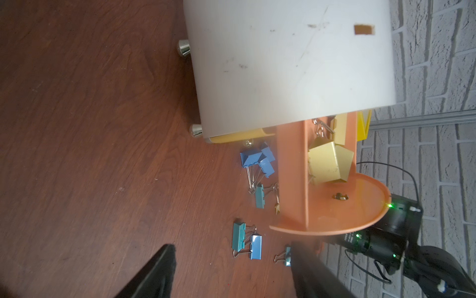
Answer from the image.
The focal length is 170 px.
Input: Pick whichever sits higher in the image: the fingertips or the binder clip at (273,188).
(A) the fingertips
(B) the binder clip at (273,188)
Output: B
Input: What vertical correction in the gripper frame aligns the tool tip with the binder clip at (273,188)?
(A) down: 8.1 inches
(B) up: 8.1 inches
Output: A
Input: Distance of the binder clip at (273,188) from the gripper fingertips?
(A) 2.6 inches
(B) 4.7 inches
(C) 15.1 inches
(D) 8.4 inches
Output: C
